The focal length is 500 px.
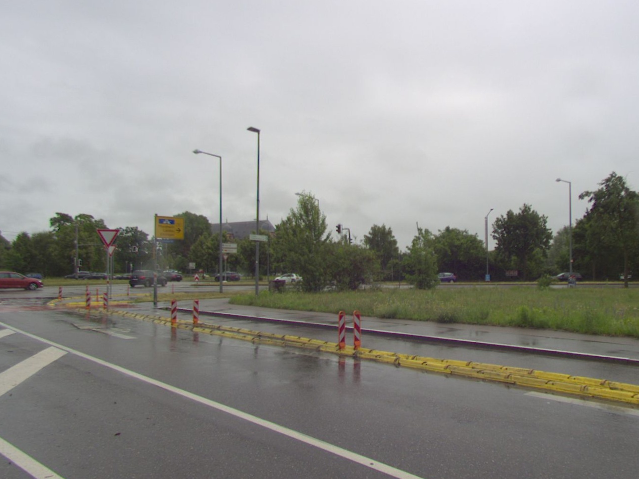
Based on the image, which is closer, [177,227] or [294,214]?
[177,227]

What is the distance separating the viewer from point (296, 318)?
16420 millimetres

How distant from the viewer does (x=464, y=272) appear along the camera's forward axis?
243 feet

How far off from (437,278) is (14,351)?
1159 inches

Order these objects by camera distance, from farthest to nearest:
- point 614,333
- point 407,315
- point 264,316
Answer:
point 264,316, point 407,315, point 614,333

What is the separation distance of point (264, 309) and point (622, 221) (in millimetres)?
35997

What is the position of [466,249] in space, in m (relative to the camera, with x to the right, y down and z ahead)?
(20.32, 1.41, 67.03)

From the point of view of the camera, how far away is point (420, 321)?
1412 centimetres

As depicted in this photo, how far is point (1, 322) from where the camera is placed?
16823 mm

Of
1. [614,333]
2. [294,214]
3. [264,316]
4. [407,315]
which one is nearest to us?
[614,333]

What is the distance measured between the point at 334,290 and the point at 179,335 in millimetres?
17277

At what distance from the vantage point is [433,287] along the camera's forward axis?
114 ft

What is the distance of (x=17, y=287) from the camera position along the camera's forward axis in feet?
134

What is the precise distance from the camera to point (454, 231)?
246 ft

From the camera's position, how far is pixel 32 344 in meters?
11.2

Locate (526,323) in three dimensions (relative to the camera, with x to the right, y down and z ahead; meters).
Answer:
(5.15, 2.03, 11.83)

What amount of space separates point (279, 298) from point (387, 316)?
9279 millimetres

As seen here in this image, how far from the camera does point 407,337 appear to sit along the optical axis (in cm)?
1145

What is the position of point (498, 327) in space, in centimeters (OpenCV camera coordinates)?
(456, 217, 1219)

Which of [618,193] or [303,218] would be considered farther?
[618,193]

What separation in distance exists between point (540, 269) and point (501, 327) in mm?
69709

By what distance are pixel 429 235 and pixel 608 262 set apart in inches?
1096
